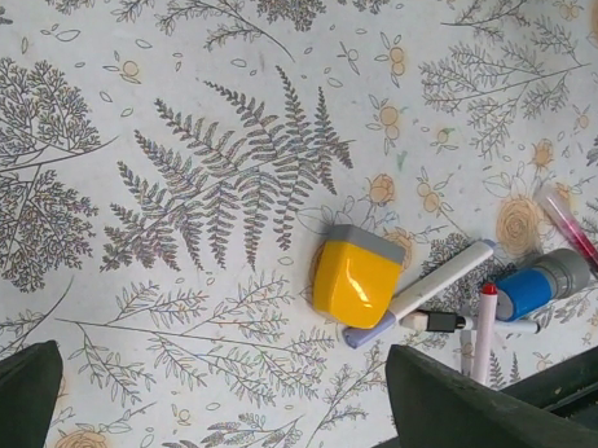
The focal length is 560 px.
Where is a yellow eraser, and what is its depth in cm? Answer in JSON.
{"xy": [357, 271], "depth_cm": 30.6}
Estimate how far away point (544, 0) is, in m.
0.37
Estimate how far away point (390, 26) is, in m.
0.33
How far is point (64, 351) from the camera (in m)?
0.27
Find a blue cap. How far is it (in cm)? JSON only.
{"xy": [357, 336], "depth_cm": 32.7}
